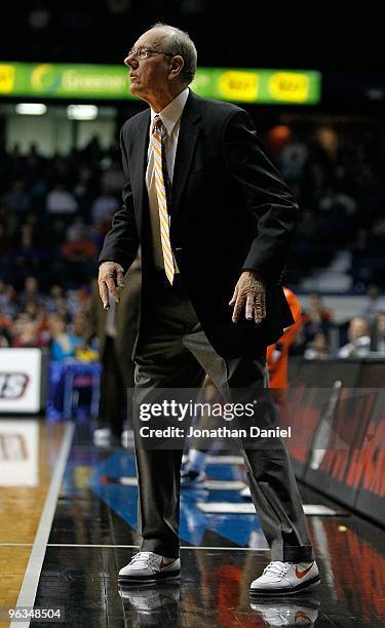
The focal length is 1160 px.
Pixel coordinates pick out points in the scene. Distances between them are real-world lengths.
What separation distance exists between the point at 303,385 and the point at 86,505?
12.0ft

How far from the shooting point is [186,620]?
162 inches

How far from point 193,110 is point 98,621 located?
204 centimetres

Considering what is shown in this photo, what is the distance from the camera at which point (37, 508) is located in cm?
710

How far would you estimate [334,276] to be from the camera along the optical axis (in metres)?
24.2

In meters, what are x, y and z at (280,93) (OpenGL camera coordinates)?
(1.92, 4.78, -25.08)

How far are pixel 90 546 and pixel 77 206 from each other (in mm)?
20894

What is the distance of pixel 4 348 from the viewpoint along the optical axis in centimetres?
1717

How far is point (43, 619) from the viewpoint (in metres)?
4.04

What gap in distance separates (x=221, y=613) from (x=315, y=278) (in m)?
19.9

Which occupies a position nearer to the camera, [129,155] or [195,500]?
[129,155]

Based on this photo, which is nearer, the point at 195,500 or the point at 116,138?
the point at 195,500

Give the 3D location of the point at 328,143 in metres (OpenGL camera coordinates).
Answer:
(4.11, 5.18, -35.06)

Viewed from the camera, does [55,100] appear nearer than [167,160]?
No

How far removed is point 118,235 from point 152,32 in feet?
2.82

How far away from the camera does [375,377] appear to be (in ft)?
25.7

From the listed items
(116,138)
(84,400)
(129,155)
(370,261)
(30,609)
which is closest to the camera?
(30,609)

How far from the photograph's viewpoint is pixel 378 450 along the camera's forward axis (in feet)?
23.8

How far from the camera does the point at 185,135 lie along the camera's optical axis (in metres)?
4.64

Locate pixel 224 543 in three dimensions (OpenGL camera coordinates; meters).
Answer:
(0.16, -1.19, -5.98)

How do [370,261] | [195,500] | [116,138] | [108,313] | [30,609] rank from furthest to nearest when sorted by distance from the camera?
[116,138], [370,261], [108,313], [195,500], [30,609]

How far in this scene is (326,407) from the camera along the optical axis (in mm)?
9008

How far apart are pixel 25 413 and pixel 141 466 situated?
41.3 feet
